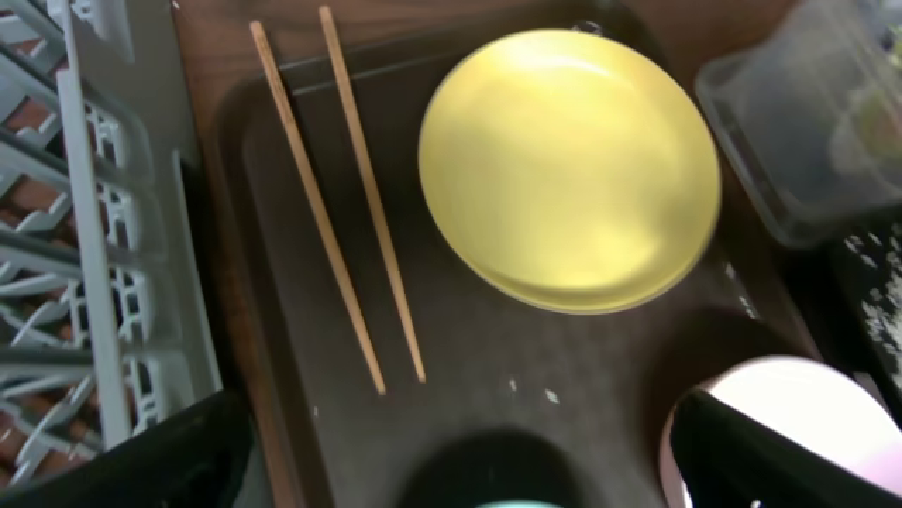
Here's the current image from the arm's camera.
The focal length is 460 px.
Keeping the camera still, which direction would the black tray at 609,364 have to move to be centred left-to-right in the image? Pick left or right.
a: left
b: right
a
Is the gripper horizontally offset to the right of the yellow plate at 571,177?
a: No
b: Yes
a
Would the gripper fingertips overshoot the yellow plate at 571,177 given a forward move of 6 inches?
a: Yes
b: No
b
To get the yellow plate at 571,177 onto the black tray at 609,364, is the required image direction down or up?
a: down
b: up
a
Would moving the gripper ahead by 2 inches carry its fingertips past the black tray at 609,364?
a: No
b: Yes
a
